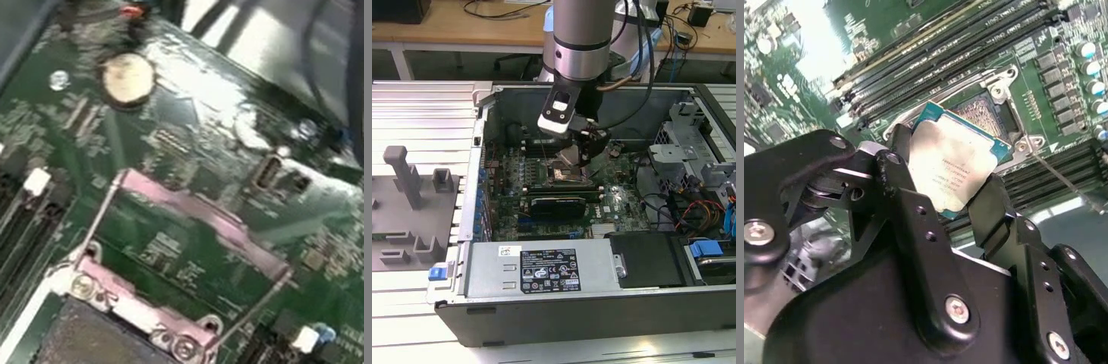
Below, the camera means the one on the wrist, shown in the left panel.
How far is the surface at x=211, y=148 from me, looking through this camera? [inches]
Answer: 9.4 inches.
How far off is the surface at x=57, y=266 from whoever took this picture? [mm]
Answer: 220 millimeters.
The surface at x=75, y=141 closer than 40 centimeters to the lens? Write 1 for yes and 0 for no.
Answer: 1
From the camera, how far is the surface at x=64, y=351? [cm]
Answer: 21.7 centimeters.
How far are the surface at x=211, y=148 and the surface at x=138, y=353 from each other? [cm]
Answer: 8.7 centimeters.
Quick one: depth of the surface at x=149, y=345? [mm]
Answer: 220 millimeters.
